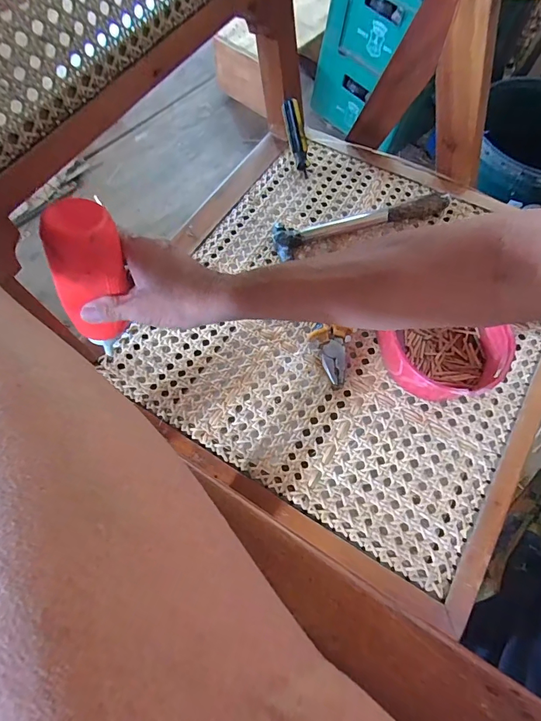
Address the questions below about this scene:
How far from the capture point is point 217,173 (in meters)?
1.196

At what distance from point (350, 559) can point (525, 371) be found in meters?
0.282

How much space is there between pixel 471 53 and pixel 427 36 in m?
0.051

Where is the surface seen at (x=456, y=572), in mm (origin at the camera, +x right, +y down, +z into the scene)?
(171, 196, 372)

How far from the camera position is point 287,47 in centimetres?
50.2

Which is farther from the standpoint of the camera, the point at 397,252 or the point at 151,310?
the point at 151,310

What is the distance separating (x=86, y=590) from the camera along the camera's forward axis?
0.280 ft

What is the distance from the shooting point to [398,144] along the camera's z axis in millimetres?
1280

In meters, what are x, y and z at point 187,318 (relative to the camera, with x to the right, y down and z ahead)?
(-0.074, -0.037, 0.361)

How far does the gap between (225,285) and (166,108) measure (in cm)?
133.3

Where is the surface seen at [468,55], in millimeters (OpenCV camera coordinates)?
(216, -331, 439)

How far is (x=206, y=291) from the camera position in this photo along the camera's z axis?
0.354m

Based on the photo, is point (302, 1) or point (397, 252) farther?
point (302, 1)

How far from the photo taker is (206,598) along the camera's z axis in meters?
0.099

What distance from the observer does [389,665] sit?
12.5cm

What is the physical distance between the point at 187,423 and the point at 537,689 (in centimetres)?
38.7

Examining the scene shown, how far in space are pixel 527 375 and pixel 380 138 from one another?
1.259ft

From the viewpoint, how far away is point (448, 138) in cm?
51.9

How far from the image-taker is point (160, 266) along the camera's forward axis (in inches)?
13.99

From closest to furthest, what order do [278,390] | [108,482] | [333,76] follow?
[108,482]
[278,390]
[333,76]

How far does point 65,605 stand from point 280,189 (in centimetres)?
56.5

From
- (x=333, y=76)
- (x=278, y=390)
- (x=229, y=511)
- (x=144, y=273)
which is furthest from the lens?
(x=333, y=76)

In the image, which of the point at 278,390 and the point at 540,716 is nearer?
the point at 540,716
